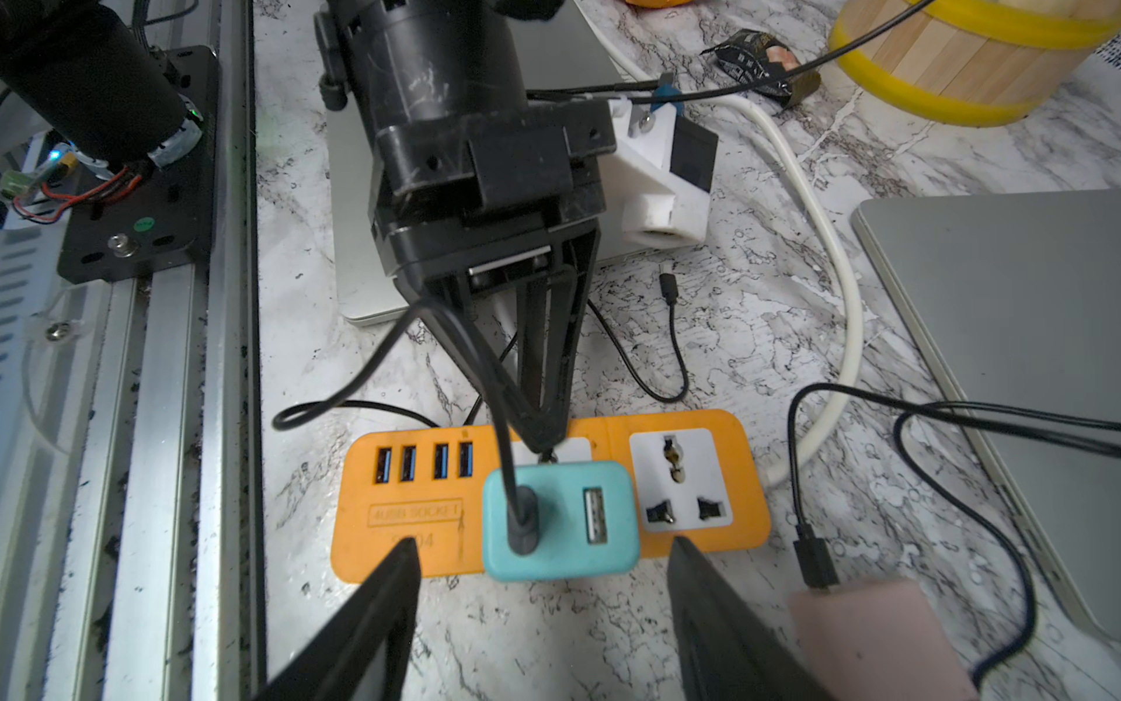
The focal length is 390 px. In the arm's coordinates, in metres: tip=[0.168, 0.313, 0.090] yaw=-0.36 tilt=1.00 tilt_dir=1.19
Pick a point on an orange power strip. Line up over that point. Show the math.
Orange power strip: pixel (352, 528)
Going straight down, the gripper lands at: (550, 566)
Error right in the picture ≈ -0.068 m
Error up in the picture ≈ 0.013 m
Picture right, in the arm's axes = (cos(yaw), sin(yaw)) = (cos(-0.36), sin(-0.36)) = (0.936, -0.352)
Picture up, in the arm's axes = (-sin(yaw), cos(yaw)) = (0.352, 0.936)
Move = error right * picture right + error up * picture up = -0.068 * (0.936, -0.352) + 0.013 * (0.352, 0.936) = (-0.059, 0.036) m
Target = tip + move = (0.168, 0.313) + (-0.059, 0.036) = (0.109, 0.349) m
Length of the move = sqrt((-0.059)^2 + 0.036^2) = 0.069 m
Lined up before the move (within 0.02 m)? 0.069 >= 0.02, so no
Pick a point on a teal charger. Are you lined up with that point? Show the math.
Teal charger: pixel (561, 521)
Going straight down, the gripper lands at: (550, 566)
Error right in the picture ≈ 0.003 m
Error up in the picture ≈ 0.010 m
Picture right, in the arm's axes = (cos(yaw), sin(yaw)) = (cos(-0.36), sin(-0.36)) = (0.936, -0.352)
Picture up, in the arm's axes = (-sin(yaw), cos(yaw)) = (0.352, 0.936)
Move = error right * picture right + error up * picture up = 0.003 * (0.936, -0.352) + 0.010 * (0.352, 0.936) = (0.006, 0.008) m
Target = tip + move = (0.168, 0.313) + (0.006, 0.008) = (0.174, 0.321) m
Length of the move = sqrt(0.006^2 + 0.008^2) = 0.010 m
Lined up (within 0.02 m)? 0.010 < 0.02, so yes
